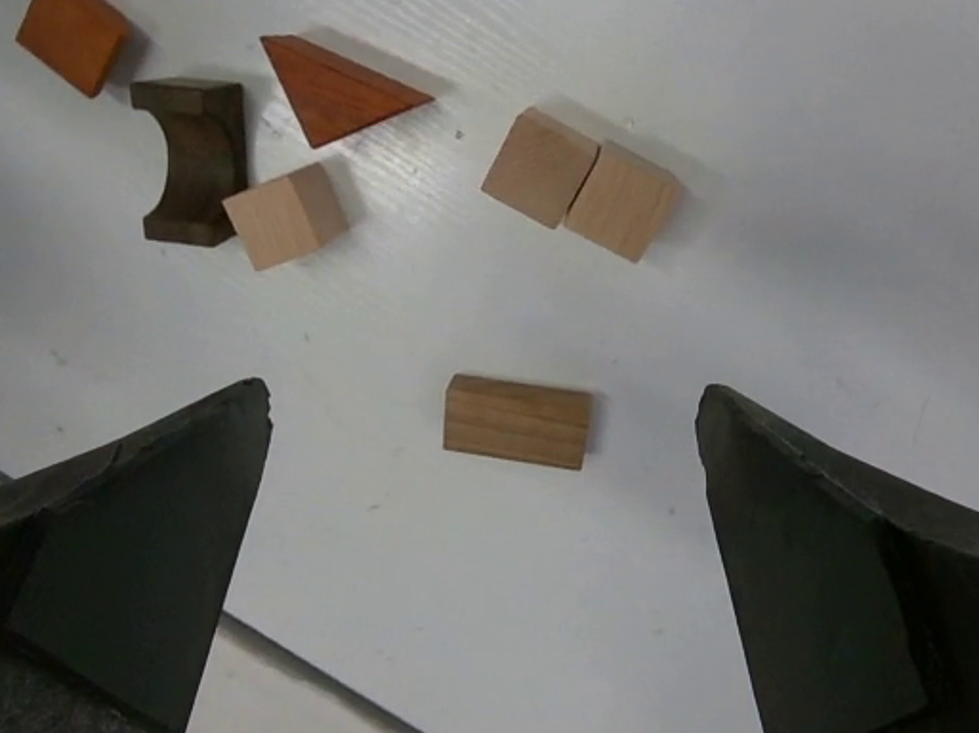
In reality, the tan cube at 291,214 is 3.9 centimeters wide.
